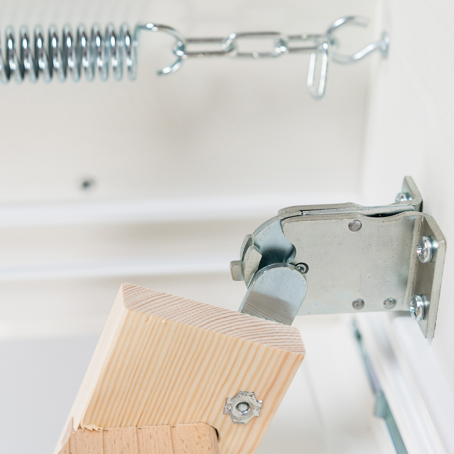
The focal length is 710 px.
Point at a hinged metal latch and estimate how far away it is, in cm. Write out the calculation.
Location: (344, 262)
Edges: (232, 271), (444, 253)
Span in the image = sqrt((444 - 232)**2 + (271 - 253)**2) = 213 px
Real span ~ 9.8 cm
Depth = focal length * real span / span in the image = 710 * 9.8 / 213 = 32.7 cm
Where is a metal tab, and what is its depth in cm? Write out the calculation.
Location: (275, 293)
Edges: (244, 313), (303, 274)
Span in the image = sqrt((303 - 244)**2 + (313 - 274)**2) = 71 px
Real span ~ 3.2 cm
Depth = focal length * real span / span in the image = 710 * 3.2 / 71 = 32.0 cm
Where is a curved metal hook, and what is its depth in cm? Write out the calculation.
Location: (363, 51)
Edges: (326, 31), (387, 49)
Span in the image = sqrt((387 - 326)**2 + (49 - 31)**2) = 64 px
Real span ~ 3.6 cm
Depth = focal length * real span / span in the image = 710 * 3.6 / 64 = 39.9 cm
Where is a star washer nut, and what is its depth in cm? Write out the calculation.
Location: (243, 407)
Edges: (224, 412), (262, 401)
Span in the image = sqrt((262 - 224)**2 + (412 - 401)**2) = 40 px
Real span ~ 1.7 cm
Depth = focal length * real span / span in the image = 710 * 1.7 / 40 = 30.2 cm
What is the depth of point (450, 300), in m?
0.31
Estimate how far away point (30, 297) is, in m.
0.44
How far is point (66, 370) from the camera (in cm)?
40.0
